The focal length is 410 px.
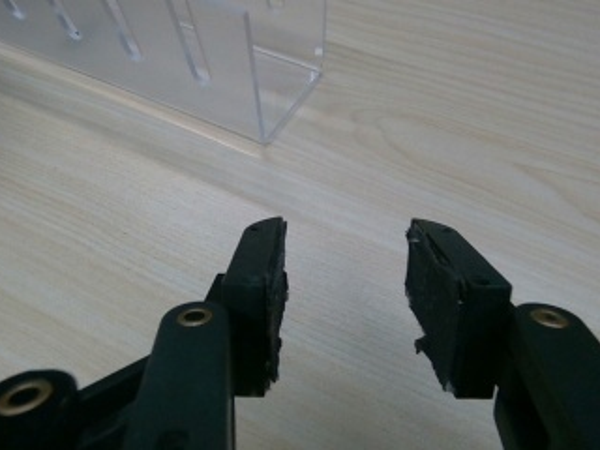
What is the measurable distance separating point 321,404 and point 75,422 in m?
0.10

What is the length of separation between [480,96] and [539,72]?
0.04 metres

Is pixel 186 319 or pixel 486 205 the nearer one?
pixel 186 319

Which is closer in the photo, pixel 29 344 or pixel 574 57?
pixel 29 344

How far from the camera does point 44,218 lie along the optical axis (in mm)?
186

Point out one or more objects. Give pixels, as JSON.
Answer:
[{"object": "clear plastic rack", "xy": [186, 57]}]

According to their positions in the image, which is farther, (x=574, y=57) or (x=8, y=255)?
(x=574, y=57)

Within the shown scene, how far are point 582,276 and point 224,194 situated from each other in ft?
0.52

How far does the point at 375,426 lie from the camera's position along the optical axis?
0.451 feet

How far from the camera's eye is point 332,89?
0.755 feet

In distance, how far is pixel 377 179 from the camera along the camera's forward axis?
0.639 ft

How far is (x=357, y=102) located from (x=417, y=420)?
16.0 cm

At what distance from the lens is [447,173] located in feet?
0.64

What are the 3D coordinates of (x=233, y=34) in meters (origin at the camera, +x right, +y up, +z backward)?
(-0.026, 0.074, -0.159)

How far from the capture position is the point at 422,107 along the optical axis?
0.22 meters

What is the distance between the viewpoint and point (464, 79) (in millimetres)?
233

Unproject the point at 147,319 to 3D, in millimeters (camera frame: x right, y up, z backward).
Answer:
(-59, -37, -160)

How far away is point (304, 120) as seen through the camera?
0.710ft
